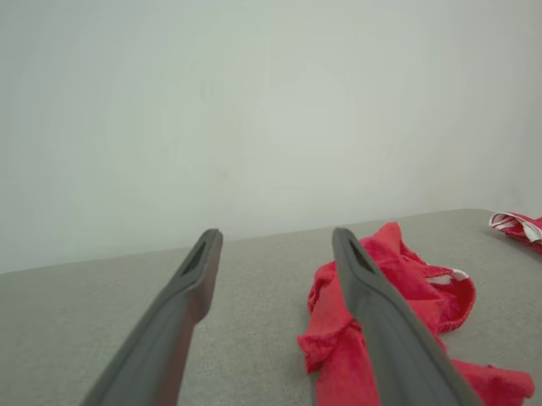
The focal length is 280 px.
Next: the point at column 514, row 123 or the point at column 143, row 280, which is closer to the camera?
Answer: The point at column 143, row 280.
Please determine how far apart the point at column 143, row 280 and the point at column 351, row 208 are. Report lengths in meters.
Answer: Approximately 0.55 meters.
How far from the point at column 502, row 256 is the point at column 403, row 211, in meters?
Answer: Approximately 0.40 meters.
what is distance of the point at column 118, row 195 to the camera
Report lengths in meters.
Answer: Approximately 0.56 meters.
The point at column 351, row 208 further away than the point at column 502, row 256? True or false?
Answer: True.
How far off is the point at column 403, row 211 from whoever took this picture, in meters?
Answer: Approximately 0.79 meters.
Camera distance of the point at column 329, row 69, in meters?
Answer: Approximately 0.58 meters.
